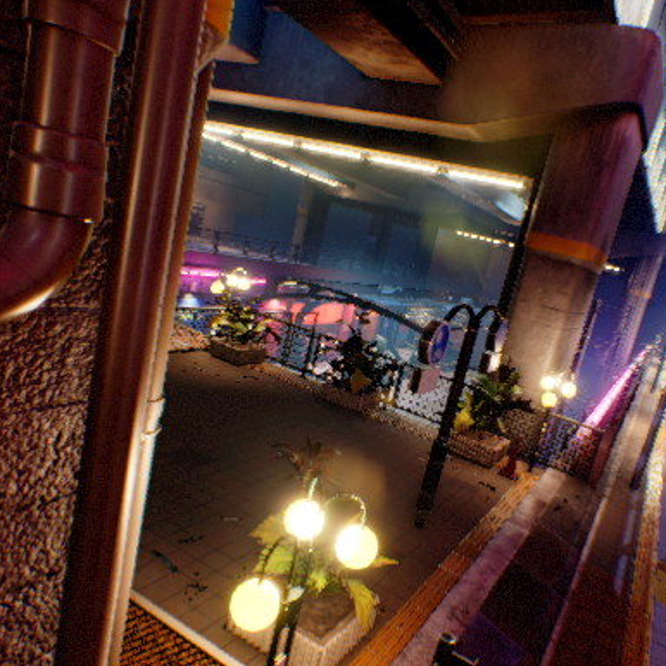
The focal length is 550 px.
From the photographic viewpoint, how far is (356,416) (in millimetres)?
12485

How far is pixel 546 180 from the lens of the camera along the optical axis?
11974 mm

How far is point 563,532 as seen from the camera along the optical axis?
29.0 ft

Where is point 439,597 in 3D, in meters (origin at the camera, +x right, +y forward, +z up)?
(1.30, 6.38, -3.20)

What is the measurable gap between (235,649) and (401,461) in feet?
18.8

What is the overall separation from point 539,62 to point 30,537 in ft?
41.0

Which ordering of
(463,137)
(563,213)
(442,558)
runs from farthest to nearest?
(463,137), (563,213), (442,558)

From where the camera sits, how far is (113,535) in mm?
2245

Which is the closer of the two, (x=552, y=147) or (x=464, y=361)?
(x=464, y=361)

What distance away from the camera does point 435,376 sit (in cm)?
658

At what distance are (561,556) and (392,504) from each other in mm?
2777

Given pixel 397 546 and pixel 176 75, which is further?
pixel 397 546

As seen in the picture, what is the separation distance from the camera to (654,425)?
11.6m

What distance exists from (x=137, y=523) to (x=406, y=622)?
12.2ft

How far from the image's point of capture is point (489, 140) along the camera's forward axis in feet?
43.8

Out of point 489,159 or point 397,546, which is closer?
point 397,546

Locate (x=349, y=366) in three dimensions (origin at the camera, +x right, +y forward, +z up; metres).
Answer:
(0.46, 12.85, -0.80)

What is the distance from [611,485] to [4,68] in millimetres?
13181

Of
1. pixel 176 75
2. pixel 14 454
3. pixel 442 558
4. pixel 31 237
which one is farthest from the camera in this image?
pixel 442 558

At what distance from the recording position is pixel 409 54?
449 inches

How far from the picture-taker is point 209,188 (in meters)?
59.0

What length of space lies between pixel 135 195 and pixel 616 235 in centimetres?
4324

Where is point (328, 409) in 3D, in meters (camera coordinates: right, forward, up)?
(-0.02, 12.58, -1.77)
